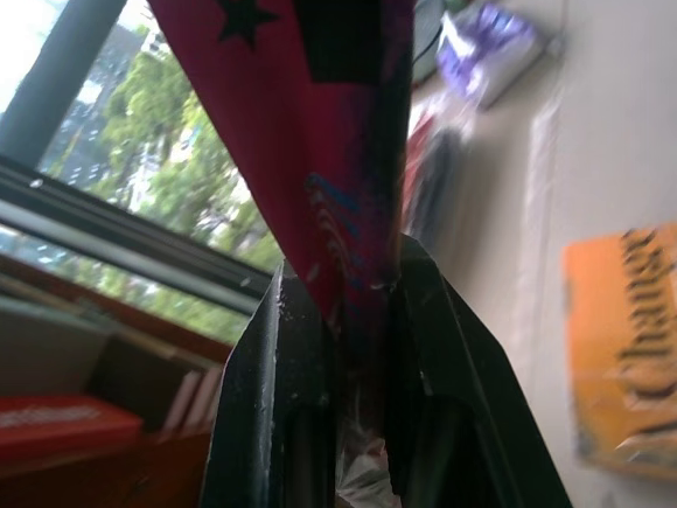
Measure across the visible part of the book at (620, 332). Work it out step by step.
Physical size ≈ 15.0 cm
Edge pixels: (620, 234), (620, 470)
Size in the image = 470 - 234 = 236 px
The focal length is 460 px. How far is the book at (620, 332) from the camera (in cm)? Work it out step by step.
Distance = focal length × physical size / size in the image = 460 × 15.0 / 236 = 29.2 cm
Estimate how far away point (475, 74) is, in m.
0.486
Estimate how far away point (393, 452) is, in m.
0.069
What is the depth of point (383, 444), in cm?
7.5
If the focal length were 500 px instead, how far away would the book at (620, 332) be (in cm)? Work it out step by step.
Distance = focal length × physical size / size in the image = 500 × 15.0 / 236 = 31.8 cm
